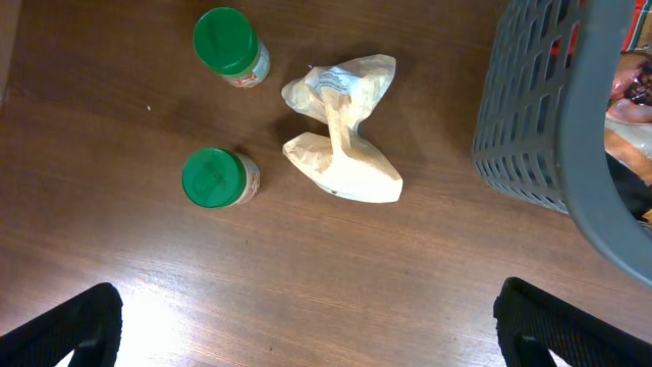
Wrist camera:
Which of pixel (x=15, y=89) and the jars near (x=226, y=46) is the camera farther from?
Pixel (x=15, y=89).
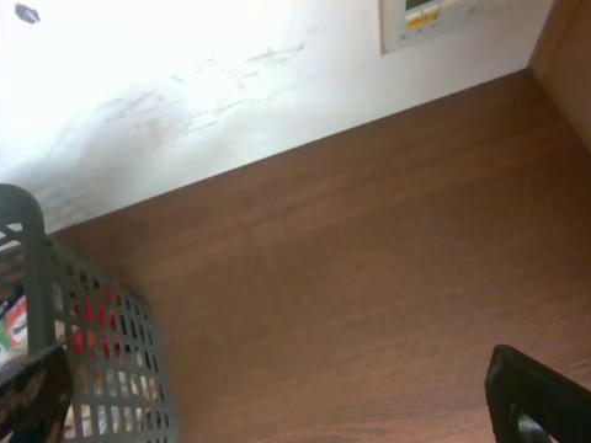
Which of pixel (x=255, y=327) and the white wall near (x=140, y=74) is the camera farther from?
Pixel (x=255, y=327).
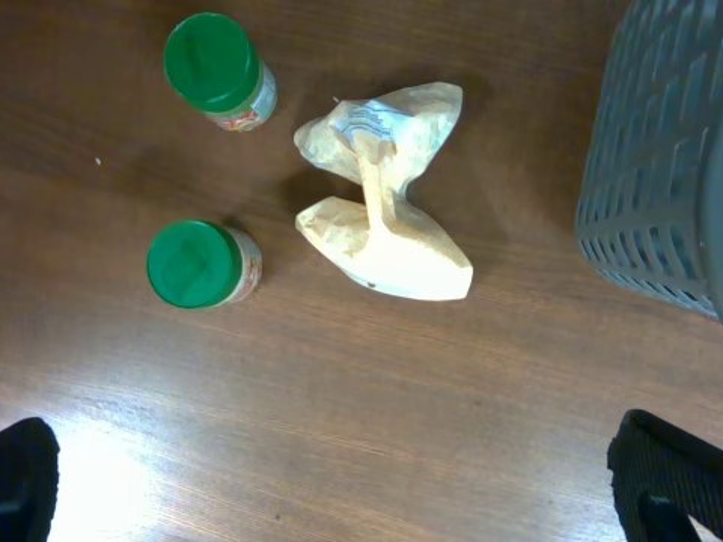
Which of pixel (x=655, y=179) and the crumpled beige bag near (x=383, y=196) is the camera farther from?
The crumpled beige bag near (x=383, y=196).
